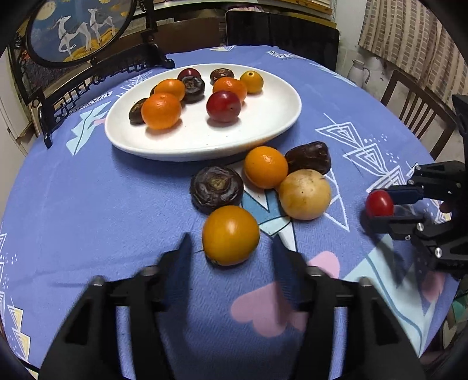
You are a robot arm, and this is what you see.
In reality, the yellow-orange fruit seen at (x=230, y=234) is 3.6 cm wide.
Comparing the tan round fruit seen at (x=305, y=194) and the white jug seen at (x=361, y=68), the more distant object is the white jug.
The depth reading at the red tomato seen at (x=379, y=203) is 11.0 cm.
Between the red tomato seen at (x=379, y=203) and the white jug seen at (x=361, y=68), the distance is 144.7 cm.
